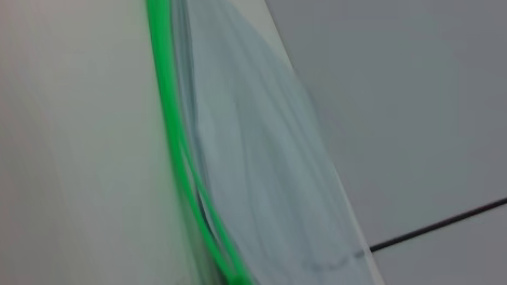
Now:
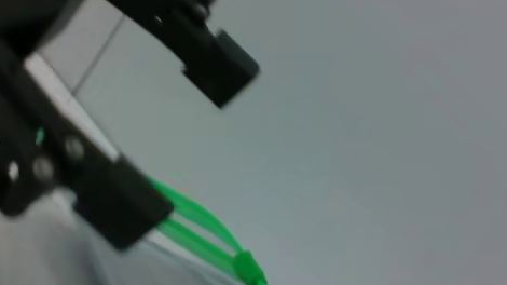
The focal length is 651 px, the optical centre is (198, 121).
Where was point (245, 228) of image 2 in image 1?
[323, 12]
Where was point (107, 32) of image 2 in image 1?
out of view
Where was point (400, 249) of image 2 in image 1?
[462, 66]
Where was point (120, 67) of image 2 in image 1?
out of view
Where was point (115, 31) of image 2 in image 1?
out of view
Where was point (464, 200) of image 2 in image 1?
out of view
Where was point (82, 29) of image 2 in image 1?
out of view
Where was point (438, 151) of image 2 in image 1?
out of view
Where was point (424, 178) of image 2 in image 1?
out of view
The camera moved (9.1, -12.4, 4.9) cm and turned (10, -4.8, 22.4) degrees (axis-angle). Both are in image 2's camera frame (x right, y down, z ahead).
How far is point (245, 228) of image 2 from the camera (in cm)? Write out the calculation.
In image 1: (323, 12)
Lens distortion: small
Without the rotation = (323, 12) rotated by (-10, 4.8, -22.4) degrees = (347, 73)
Parallax in y = 73 − 228 = -155 px
Pixels from centre = 73 − 121 = -48 px
Depth = (focal length × move down − pixels from centre × move ahead) / parallax = (651 × (-12.4) − (-48) × 4.9) / (-155) = (-8072.4 − (-235.2)) / (-155) = -7837.2 / (-155) = 50.6 cm
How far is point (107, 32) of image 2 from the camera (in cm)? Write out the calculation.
In image 1: out of view, so can't triangulate
Depth by eye ≈ 58.4 cm
